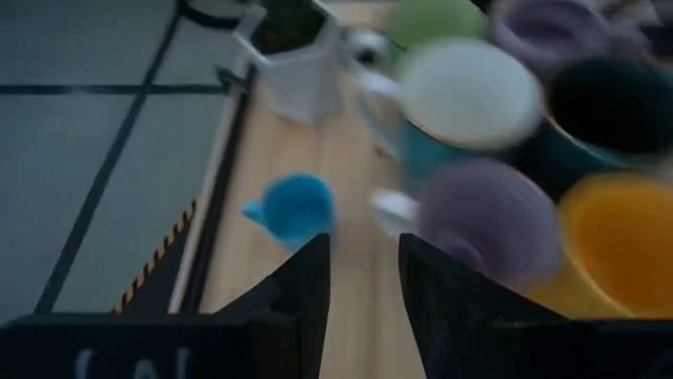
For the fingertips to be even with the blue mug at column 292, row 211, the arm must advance 29.5 centimeters.
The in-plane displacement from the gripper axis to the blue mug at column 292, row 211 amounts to 6.9 centimeters left and 11.1 centimeters down.
